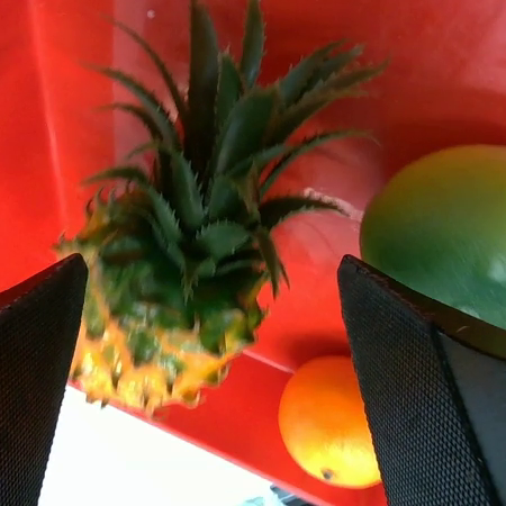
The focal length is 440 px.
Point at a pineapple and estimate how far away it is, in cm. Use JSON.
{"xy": [178, 250], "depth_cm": 16.5}
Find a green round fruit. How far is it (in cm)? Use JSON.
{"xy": [466, 227], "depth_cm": 13.3}
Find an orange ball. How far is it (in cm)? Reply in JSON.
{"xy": [323, 421], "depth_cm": 24.6}
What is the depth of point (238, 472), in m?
0.519
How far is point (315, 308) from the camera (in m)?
0.257
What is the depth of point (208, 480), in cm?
57.5
